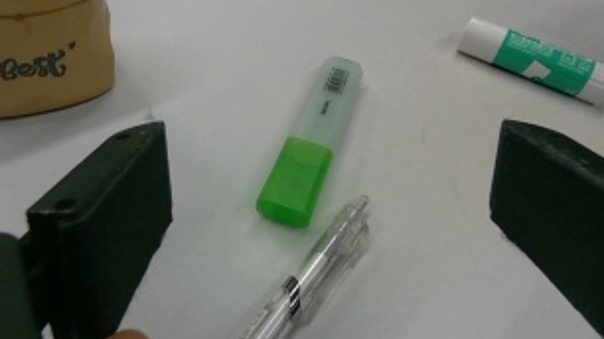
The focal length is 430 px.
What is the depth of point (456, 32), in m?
0.335
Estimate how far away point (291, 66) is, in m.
0.275
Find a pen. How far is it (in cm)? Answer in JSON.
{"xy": [297, 300], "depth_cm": 16.0}
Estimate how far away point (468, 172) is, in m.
0.226
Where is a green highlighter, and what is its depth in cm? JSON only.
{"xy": [287, 198], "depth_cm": 18.2}
